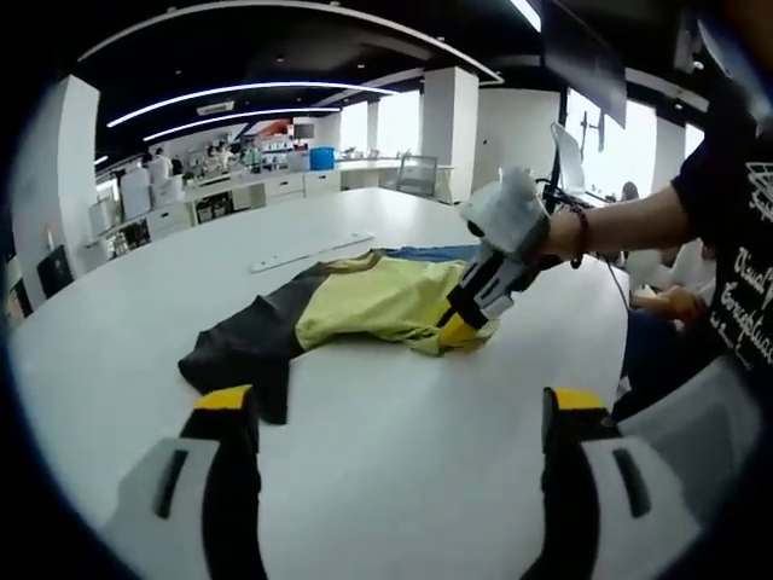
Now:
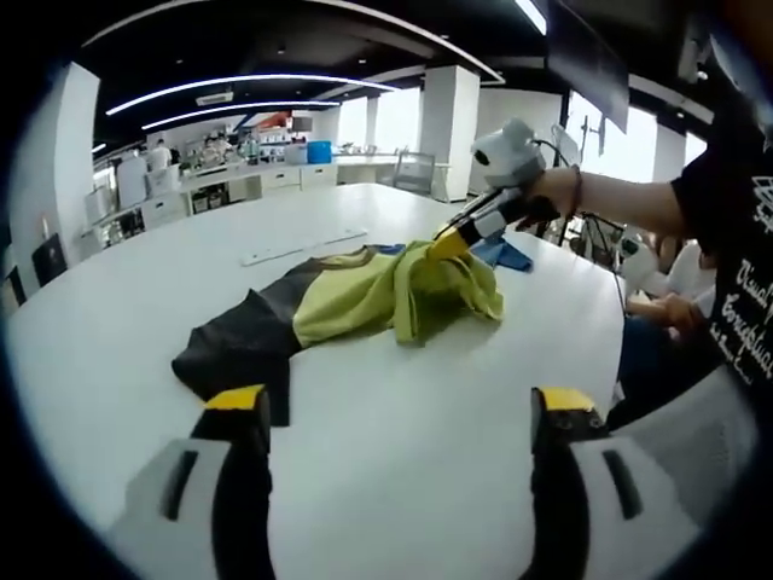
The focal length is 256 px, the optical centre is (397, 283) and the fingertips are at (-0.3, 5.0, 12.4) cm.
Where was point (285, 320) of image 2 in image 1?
[290, 324]
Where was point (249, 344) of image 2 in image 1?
[253, 348]
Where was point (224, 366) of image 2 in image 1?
[227, 368]
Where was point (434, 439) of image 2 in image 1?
[441, 437]
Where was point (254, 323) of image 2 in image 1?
[259, 326]
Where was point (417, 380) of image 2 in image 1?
[423, 380]
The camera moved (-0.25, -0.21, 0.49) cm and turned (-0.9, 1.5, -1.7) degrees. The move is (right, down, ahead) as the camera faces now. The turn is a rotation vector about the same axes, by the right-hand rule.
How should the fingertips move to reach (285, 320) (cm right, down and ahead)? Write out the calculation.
Match in image 1: (290, 324)
Lens distortion: small
Corrected for the turn = (290, 324) rotated by (0.9, -1.5, 1.7) degrees = (281, 317)
Parallax in x = 281 − 285 = -4 px, too small to triangulate
Estimated depth ≈ 29.6 cm
Right of the camera ≈ -14.0 cm
Down from the camera ≈ 4.7 cm
From the fingertips = (right, down, depth) − fingertips = (-14.0, 4.7, 29.6) − (-0.3, 5.0, 12.4) = (-13.7, -0.3, 17.2) cm
Is that point where the fingertips would close? no
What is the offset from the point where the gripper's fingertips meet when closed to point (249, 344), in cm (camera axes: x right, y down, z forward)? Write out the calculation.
Match in image 1: (253, 348)
Lens distortion: too large to triangulate
Estimated depth ≈ 25.1 cm
Right of the camera ≈ -16.9 cm
Down from the camera ≈ 7.0 cm
From the fingertips = (right, down, depth) − fingertips = (-16.9, 7.0, 25.1) − (-0.3, 5.0, 12.4) = (-16.6, 2.0, 12.7) cm
Is that point where the fingertips would close? no
